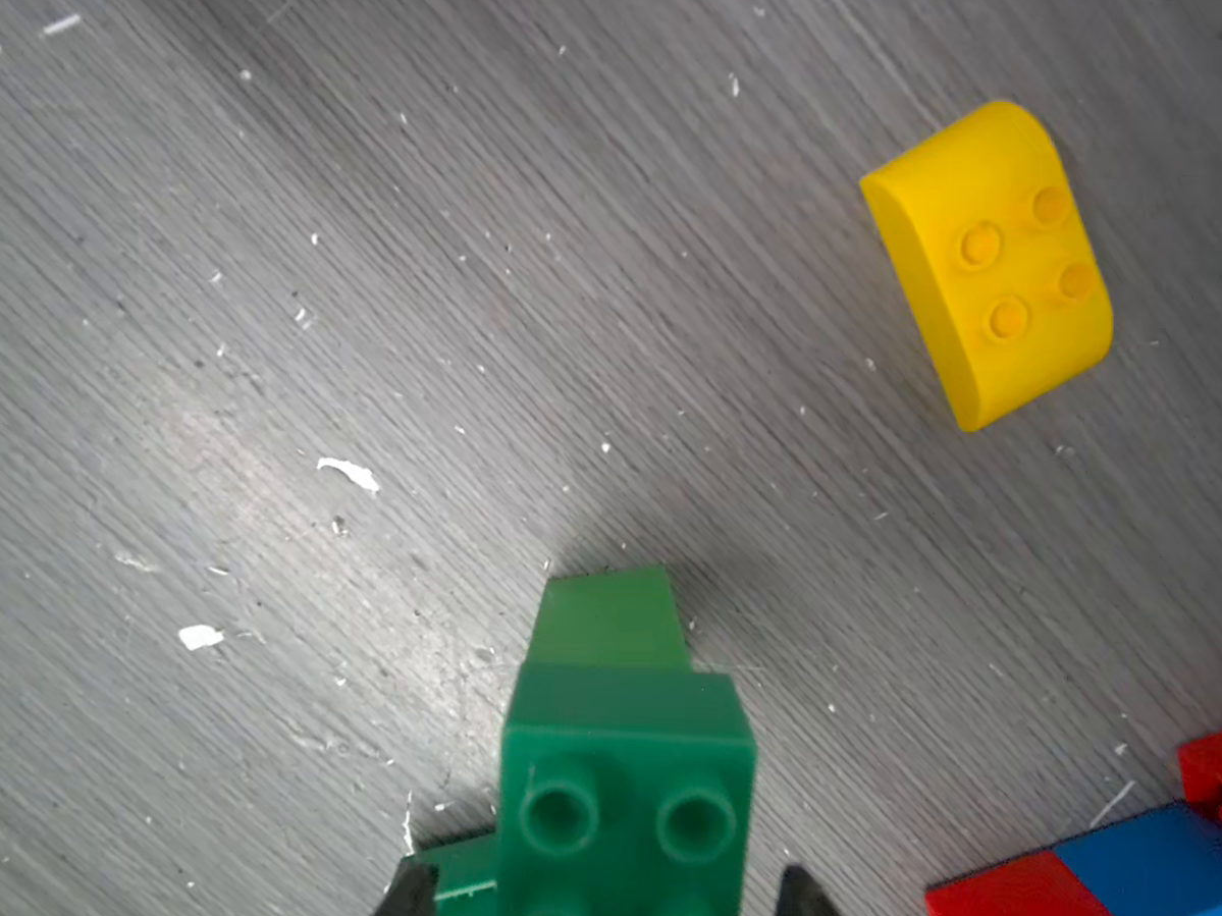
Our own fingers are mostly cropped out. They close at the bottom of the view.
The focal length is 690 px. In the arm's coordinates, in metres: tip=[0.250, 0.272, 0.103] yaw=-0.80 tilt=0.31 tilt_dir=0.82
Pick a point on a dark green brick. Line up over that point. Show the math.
Dark green brick: at (627, 845)
Spot straight below the gripper: (625, 899)
Error right in the picture ~ 0.000 m
Error up in the picture ~ 0.016 m
Picture right, in the arm's axes = (cos(yaw), sin(yaw)) = (cos(-0.80), sin(-0.80)) = (0.697, -0.717)
Picture up, in the arm's axes = (-sin(yaw), cos(yaw)) = (0.717, 0.697)
Move = error right * picture right + error up * picture up = 0.000 * (0.697, -0.717) + 0.016 * (0.717, 0.697) = (0.011, 0.011) m
Goal = tip + move = (0.250, 0.272) + (0.011, 0.011) = (0.261, 0.283) m
Distance to move = sqrt(0.011**2 + 0.011**2) = 0.016 m
Lined up before the move (within 0.02 m)? 0.016 < 0.02, so yes
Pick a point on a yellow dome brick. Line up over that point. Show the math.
Yellow dome brick: at (986, 262)
Spot straight below the gripper: (625, 899)
Error right in the picture ~ 0.074 m
Error up in the picture ~ 0.090 m
Picture right, in the arm's axes = (cos(yaw), sin(yaw)) = (cos(-0.80), sin(-0.80)) = (0.697, -0.717)
Picture up, in the arm's axes = (-sin(yaw), cos(yaw)) = (0.717, 0.697)
Move = error right * picture right + error up * picture up = 0.074 * (0.697, -0.717) + 0.090 * (0.717, 0.697) = (0.116, 0.010) m
Goal = tip + move = (0.250, 0.272) + (0.116, 0.010) = (0.366, 0.282) m
Distance to move = sqrt(0.116**2 + 0.010**2) = 0.116 m
Lined up before the move (within 0.02 m)? 0.116 >= 0.02, so no
